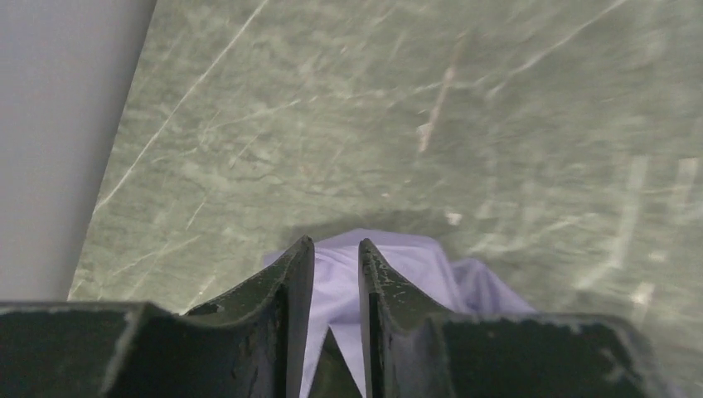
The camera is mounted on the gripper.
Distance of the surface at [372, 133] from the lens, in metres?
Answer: about 0.323 metres
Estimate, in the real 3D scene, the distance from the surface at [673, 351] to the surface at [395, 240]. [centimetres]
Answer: about 26.6 centimetres
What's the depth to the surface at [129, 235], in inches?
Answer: about 13.3 inches
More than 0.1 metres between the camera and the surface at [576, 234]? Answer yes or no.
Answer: yes
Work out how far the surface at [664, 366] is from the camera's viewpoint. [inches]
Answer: about 12.2 inches
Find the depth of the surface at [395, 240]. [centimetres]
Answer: about 28.7 centimetres
